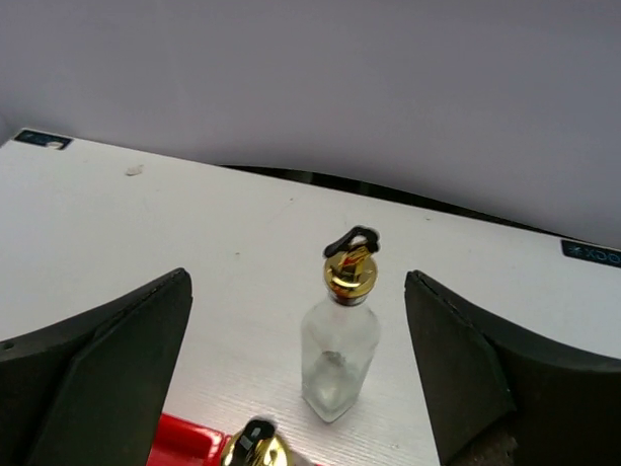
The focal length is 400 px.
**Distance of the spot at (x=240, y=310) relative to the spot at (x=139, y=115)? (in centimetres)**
40.0 centimeters

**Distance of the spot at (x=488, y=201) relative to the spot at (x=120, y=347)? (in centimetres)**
64.2 centimeters

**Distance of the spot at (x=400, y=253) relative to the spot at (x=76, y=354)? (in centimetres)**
54.7 centimeters

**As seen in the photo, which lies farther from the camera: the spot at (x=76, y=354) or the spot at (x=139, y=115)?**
The spot at (x=139, y=115)

